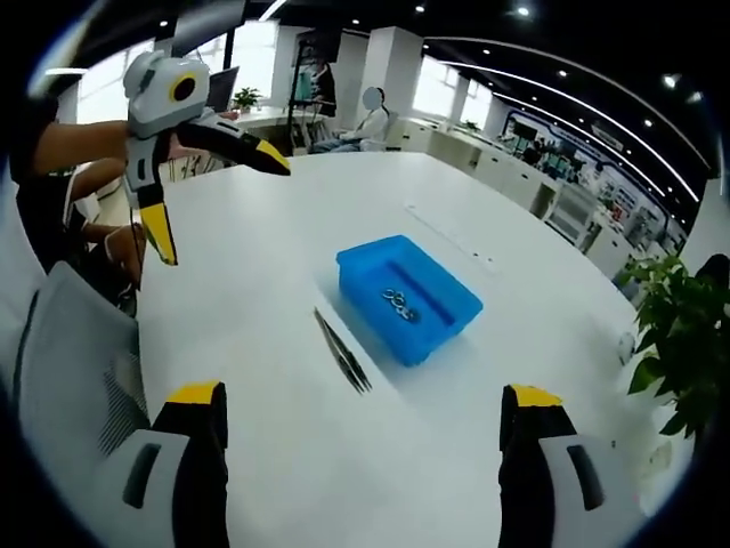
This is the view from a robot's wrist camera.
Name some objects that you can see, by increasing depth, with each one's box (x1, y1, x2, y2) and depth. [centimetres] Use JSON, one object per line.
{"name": "metal tweezers", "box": [314, 308, 372, 394], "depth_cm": 25.3}
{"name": "blue plastic bin", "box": [336, 235, 482, 366], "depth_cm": 32.9}
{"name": "white cabinet", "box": [502, 164, 542, 210], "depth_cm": 191.9}
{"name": "green potted plant", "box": [234, 87, 261, 113], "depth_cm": 200.2}
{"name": "white cabinet", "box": [473, 150, 512, 193], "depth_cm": 213.7}
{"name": "white cabinet", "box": [402, 120, 435, 153], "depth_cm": 295.3}
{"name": "computer monitor", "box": [513, 122, 537, 142], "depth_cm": 325.1}

